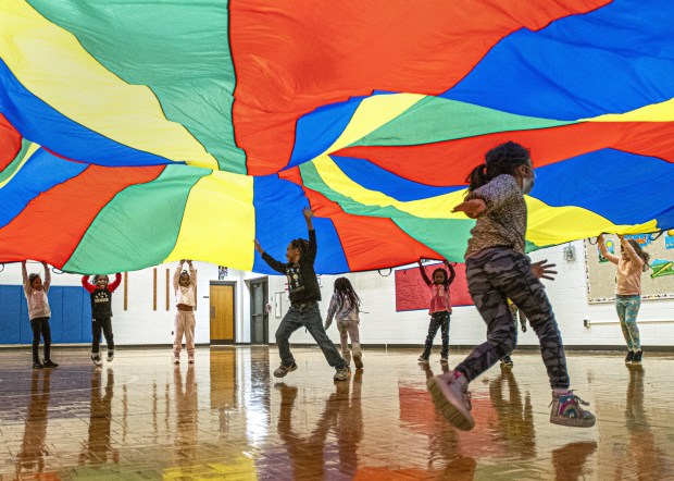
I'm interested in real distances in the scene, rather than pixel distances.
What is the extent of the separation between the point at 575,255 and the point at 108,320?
7228 millimetres

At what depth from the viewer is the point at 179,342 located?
26.1 ft

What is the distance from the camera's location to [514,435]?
2.46m

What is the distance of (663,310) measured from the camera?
863cm

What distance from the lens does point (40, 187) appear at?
182 inches

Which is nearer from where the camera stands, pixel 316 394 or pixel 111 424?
pixel 111 424

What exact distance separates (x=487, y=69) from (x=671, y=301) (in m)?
7.01

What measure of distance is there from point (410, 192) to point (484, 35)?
7.44 feet

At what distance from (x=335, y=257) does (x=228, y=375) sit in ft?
5.70

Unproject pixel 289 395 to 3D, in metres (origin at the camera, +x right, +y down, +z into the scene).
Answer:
(-0.32, 1.04, 4.09)

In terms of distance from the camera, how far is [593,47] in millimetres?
2812

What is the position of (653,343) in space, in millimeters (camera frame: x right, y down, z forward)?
(4520, 1465, 8695)

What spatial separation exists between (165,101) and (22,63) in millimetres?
650

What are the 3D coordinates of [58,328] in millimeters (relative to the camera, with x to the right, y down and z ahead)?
(-7469, 2344, 16328)

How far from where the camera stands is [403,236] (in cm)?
623

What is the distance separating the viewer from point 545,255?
34.7 feet

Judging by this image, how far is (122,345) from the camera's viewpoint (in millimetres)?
17266

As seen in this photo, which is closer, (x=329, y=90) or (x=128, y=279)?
(x=329, y=90)

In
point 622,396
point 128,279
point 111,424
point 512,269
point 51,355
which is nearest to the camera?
point 512,269

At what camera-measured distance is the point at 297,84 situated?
289cm

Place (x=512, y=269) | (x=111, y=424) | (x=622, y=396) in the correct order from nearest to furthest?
(x=512, y=269) < (x=111, y=424) < (x=622, y=396)

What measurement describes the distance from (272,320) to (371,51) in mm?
15712
